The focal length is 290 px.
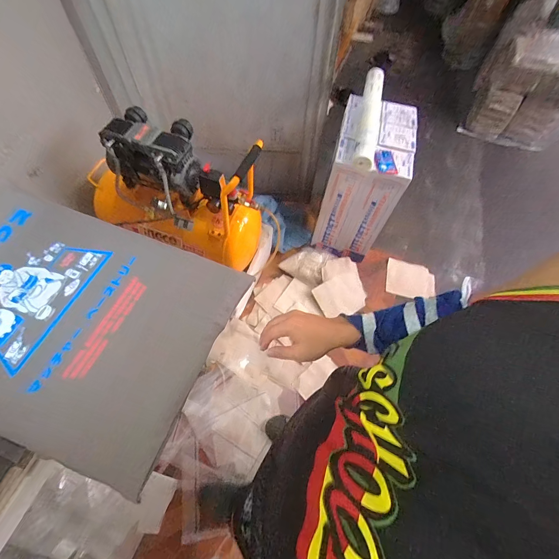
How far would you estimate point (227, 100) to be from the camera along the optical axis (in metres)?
1.330

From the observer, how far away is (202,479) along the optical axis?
1165 millimetres

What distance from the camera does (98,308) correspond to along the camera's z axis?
21.31 inches

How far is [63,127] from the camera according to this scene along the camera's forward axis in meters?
1.136

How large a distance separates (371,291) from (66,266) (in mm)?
1453

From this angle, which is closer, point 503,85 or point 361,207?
point 361,207

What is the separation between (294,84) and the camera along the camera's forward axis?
49.21 inches

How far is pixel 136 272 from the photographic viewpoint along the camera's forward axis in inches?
22.57

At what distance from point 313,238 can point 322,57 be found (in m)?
0.799

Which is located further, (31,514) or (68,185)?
(68,185)

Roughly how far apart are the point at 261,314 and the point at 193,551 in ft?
3.143

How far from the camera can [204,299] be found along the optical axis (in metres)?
0.568

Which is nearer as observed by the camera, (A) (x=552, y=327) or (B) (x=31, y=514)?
(A) (x=552, y=327)

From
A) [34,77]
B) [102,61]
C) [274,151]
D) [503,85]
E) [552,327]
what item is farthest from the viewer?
[503,85]

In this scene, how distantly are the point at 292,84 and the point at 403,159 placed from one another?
1.860ft

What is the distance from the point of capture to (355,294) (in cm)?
161.7

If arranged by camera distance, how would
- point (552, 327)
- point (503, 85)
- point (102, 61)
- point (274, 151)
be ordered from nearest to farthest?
point (552, 327)
point (102, 61)
point (274, 151)
point (503, 85)

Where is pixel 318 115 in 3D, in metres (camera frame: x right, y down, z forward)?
(0.189, -0.794, 1.422)

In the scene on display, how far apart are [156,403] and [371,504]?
403 mm

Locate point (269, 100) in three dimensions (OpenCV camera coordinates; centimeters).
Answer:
(-4.4, -80.8, 132.4)

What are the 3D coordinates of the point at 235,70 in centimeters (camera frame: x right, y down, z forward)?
(-18.3, -87.5, 122.9)

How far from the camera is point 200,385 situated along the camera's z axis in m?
1.310

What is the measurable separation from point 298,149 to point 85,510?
1632 millimetres
